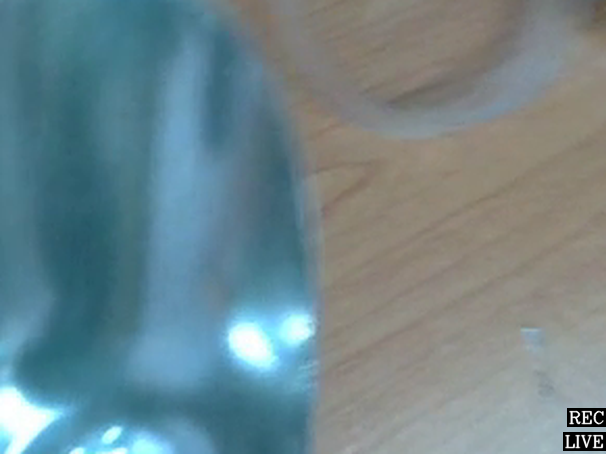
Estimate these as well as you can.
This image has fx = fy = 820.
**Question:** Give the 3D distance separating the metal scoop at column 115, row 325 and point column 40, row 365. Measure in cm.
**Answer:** around 1.2 centimetres

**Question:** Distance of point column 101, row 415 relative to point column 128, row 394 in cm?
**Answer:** around 0.5 centimetres

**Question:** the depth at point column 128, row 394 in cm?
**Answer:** around 12.4 centimetres

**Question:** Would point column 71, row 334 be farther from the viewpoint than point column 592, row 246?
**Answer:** nope

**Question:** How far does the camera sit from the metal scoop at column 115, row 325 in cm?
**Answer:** around 12.0 centimetres

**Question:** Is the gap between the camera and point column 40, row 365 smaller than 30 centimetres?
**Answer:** yep

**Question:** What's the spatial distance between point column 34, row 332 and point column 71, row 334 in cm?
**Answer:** around 0.6 centimetres

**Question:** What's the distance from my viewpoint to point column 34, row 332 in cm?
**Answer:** around 11.3 centimetres

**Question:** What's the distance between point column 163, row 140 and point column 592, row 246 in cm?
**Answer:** around 11.9 centimetres

